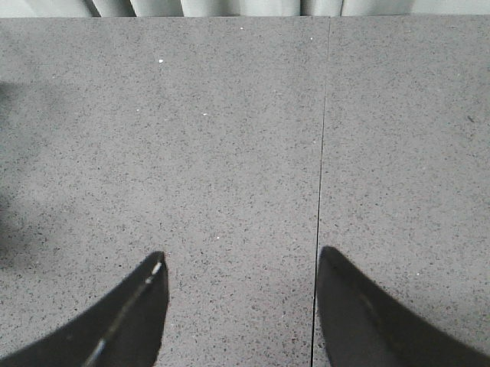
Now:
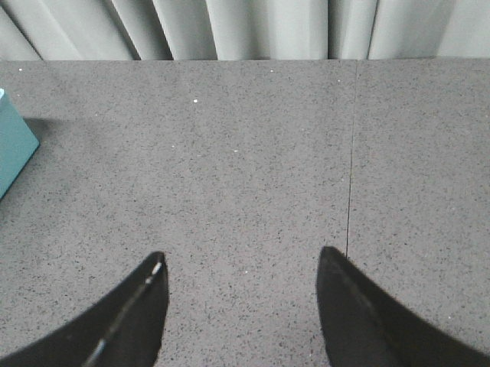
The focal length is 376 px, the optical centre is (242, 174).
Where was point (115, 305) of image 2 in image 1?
on the gripper
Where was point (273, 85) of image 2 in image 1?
[243, 43]
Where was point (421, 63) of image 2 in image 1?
[395, 19]
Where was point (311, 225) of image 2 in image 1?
[283, 189]
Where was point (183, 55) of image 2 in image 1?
[146, 11]
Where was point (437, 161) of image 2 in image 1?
[409, 121]
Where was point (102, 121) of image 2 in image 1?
[60, 84]
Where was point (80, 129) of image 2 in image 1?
[36, 93]
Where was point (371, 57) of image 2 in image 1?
[345, 14]
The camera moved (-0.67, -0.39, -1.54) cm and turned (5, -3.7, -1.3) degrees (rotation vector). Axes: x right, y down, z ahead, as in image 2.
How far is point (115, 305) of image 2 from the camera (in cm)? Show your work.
Match in image 1: it moves with the camera, so can't triangulate
Depth by eye ≈ 8.2 cm
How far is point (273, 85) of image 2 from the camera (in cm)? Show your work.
Match in image 1: (243, 43)
Lens distortion: small
Without the rotation = (243, 43) rotated by (-5, 3.7, 1.3) degrees = (270, 79)
Disparity in y = 79 - 85 = -6 px, too small to triangulate
Depth by eye ≈ 58.8 cm
